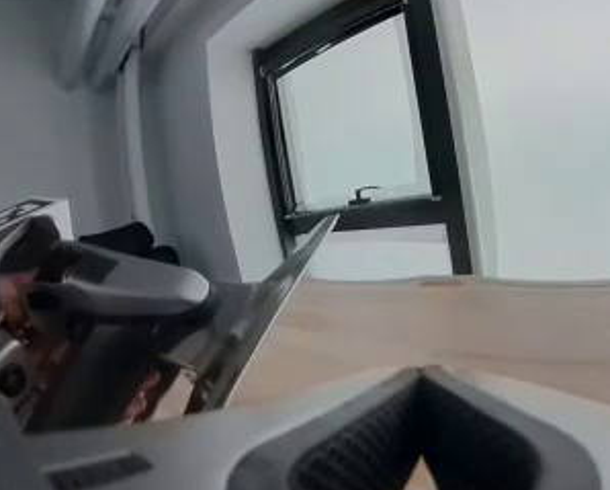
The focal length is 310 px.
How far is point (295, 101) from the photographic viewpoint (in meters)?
1.425

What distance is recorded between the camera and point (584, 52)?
1.786 feet

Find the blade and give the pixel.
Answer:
(260, 298)

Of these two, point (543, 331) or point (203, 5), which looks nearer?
point (543, 331)

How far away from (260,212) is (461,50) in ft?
3.613

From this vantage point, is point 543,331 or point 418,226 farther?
point 418,226

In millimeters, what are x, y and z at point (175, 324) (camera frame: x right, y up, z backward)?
(-71, -43, -172)

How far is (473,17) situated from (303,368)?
113.4 centimetres

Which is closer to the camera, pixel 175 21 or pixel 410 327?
pixel 410 327

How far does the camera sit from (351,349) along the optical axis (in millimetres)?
535

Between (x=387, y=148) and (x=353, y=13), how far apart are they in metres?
0.575

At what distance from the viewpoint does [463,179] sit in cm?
87.7

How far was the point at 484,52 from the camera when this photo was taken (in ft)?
2.544

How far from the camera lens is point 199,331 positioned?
175mm

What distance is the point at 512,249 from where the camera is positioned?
0.879 metres

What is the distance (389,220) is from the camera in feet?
3.758

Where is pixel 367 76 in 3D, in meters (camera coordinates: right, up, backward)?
(0.215, 0.669, -1.116)

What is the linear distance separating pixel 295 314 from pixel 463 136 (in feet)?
2.475
